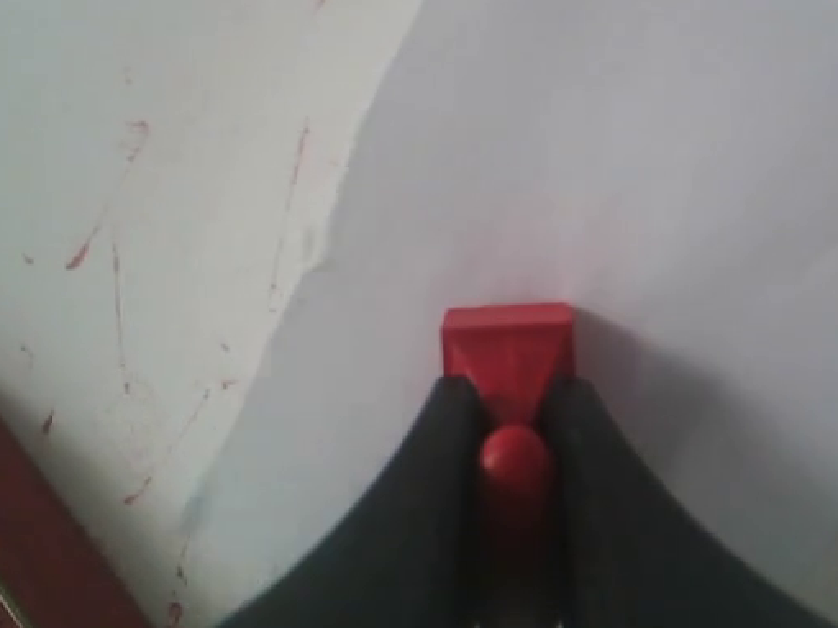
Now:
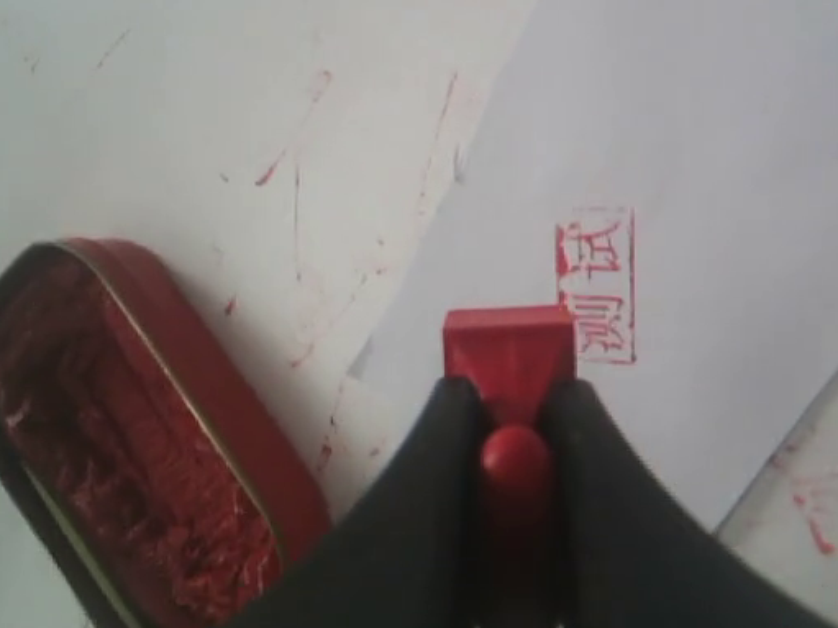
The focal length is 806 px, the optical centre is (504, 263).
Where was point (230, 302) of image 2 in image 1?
[47, 417]
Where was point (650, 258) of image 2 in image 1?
hidden
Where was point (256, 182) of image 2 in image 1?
[67, 265]
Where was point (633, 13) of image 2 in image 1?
[532, 50]
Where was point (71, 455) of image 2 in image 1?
out of view
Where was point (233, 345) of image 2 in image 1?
[54, 470]
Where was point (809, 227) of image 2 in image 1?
[775, 343]
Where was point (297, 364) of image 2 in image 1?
[132, 499]
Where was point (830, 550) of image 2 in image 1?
out of view
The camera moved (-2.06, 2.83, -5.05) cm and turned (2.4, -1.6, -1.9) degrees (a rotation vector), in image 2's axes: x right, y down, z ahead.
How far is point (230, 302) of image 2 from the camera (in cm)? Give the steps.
Same point in image 1: (47, 417)
Lens distortion: small
With the camera's turn undone = (47, 417) rotated by (-2.4, 1.6, 1.9) degrees = (67, 435)
Parallax in x = 67 - 230 = -163 px
Pixels from centre = 67 - 504 = -437 px
Depth = (focal length × move right - pixels from centre × move ahead) / parallax = (806 × (-2.06) - (-437) × (-5.05)) / (-163) = (-1660.36 - 2206.85) / (-163) = -3867.21 / (-163) = 23.7 cm
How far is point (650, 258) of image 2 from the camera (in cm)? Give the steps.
Same point in image 1: hidden, so can't triangulate
Estimated depth ≈ 19.5 cm
